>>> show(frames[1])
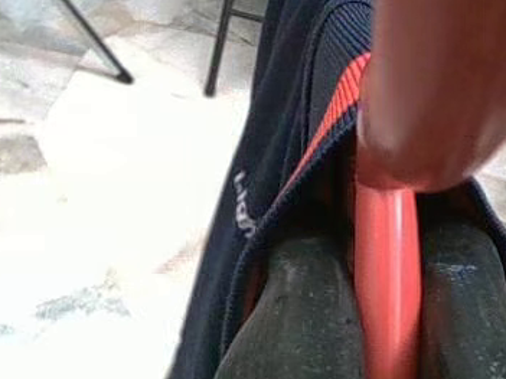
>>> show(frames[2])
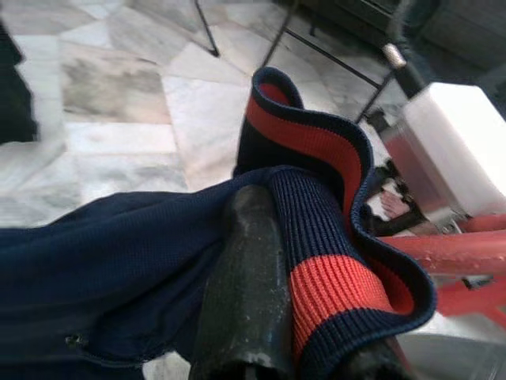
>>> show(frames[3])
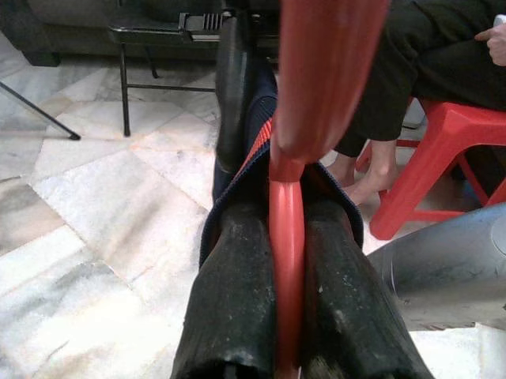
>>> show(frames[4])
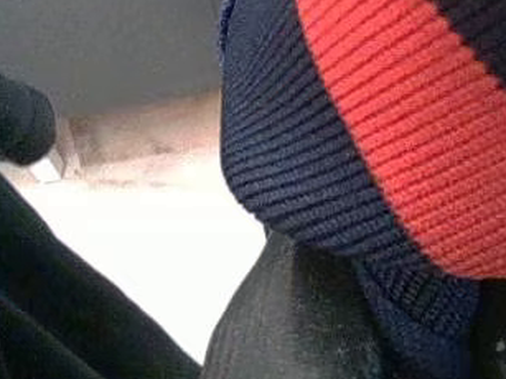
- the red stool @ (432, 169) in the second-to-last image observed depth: 76.0 cm
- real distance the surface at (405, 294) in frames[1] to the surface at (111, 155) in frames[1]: 111.1 cm
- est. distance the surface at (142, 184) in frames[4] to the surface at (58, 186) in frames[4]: 14.6 cm
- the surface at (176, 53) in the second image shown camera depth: 114.1 cm
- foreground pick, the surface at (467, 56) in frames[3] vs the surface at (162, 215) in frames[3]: the surface at (467, 56) in frames[3]
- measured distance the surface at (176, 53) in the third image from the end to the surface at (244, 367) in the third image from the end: 123.3 cm
